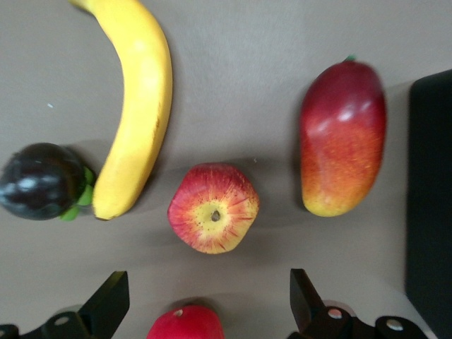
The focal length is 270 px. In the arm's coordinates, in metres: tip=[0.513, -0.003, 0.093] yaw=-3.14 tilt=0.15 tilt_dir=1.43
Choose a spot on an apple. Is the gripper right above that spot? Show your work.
Apple: pixel (212, 217)
Going straight down, the gripper lands at: (215, 246)
Error right in the image ≈ -0.001 m
Error up in the image ≈ 0.021 m
Image right, in the arm's axes = (cos(yaw), sin(yaw)) = (cos(-3.14), sin(-3.14)) = (-1.000, -0.002)
Image up, in the arm's axes = (-sin(yaw), cos(yaw)) = (0.002, -1.000)
Move = error right · image right + error up · image up = -0.001 · (-1.000, -0.002) + 0.021 · (0.002, -1.000) = (0.001, -0.021) m
Target = tip + move = (0.513, -0.003) + (0.001, -0.021) = (0.514, -0.024) m
Length of the move = √(0.001² + (-0.021)²) = 0.021 m
Lined up (within 0.02 m)? 0.021 ≥ 0.02, so no
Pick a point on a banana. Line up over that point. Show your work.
Banana: pixel (134, 105)
Going straight down, the gripper lands at: (215, 246)
Error right in the image ≈ -0.059 m
Error up in the image ≈ 0.101 m
Image right, in the arm's axes = (cos(yaw), sin(yaw)) = (cos(-3.14), sin(-3.14)) = (-1.000, -0.002)
Image up, in the arm's axes = (-sin(yaw), cos(yaw)) = (0.002, -1.000)
Move = error right · image right + error up · image up = -0.059 · (-1.000, -0.002) + 0.101 · (0.002, -1.000) = (0.059, -0.101) m
Target = tip + move = (0.513, -0.003) + (0.059, -0.101) = (0.572, -0.104) m
Length of the move = √(0.059² + (-0.101)²) = 0.117 m
Already lined up (within 0.02 m)? 0.117 ≥ 0.02, so no
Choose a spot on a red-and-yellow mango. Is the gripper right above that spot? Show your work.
Red-and-yellow mango: pixel (342, 138)
Going straight down, the gripper lands at: (215, 246)
Error right in the image ≈ 0.090 m
Error up in the image ≈ 0.077 m
Image right, in the arm's axes = (cos(yaw), sin(yaw)) = (cos(-3.14), sin(-3.14)) = (-1.000, -0.002)
Image up, in the arm's axes = (-sin(yaw), cos(yaw)) = (0.002, -1.000)
Move = error right · image right + error up · image up = 0.090 · (-1.000, -0.002) + 0.077 · (0.002, -1.000) = (-0.090, -0.077) m
Target = tip + move = (0.513, -0.003) + (-0.090, -0.077) = (0.423, -0.080) m
Length of the move = √((-0.090)² + (-0.077)²) = 0.118 m
Lined up (within 0.02 m)? 0.118 ≥ 0.02, so no
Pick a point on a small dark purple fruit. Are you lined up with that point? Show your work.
Small dark purple fruit: pixel (42, 181)
Going straight down, the gripper lands at: (215, 246)
Error right in the image ≈ -0.128 m
Error up in the image ≈ 0.048 m
Image right, in the arm's axes = (cos(yaw), sin(yaw)) = (cos(-3.14), sin(-3.14)) = (-1.000, -0.002)
Image up, in the arm's axes = (-sin(yaw), cos(yaw)) = (0.002, -1.000)
Move = error right · image right + error up · image up = -0.128 · (-1.000, -0.002) + 0.048 · (0.002, -1.000) = (0.128, -0.048) m
Target = tip + move = (0.513, -0.003) + (0.128, -0.048) = (0.641, -0.051) m
Length of the move = √(0.128² + (-0.048)²) = 0.137 m
Lined up (within 0.02 m)? 0.137 ≥ 0.02, so no
